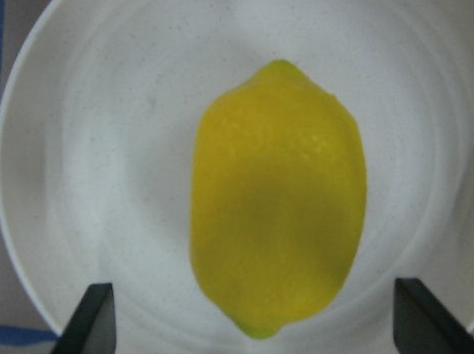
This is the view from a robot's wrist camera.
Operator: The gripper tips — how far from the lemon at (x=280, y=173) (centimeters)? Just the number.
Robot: 4.9
